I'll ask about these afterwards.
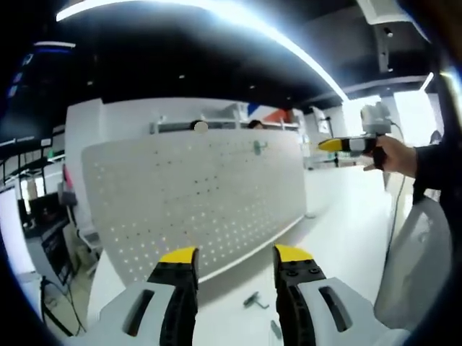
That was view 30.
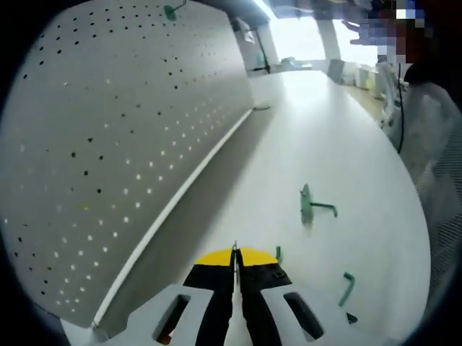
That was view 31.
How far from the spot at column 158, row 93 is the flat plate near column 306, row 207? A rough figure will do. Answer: Around 24 centimeters
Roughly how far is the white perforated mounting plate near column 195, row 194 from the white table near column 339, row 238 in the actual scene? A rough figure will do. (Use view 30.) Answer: Around 45 centimeters
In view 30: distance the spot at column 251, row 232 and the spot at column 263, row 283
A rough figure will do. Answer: Around 16 centimeters
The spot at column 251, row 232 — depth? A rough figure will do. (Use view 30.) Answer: Around 43 centimeters
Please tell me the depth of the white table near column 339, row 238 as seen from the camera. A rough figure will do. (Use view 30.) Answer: Around 37 centimeters
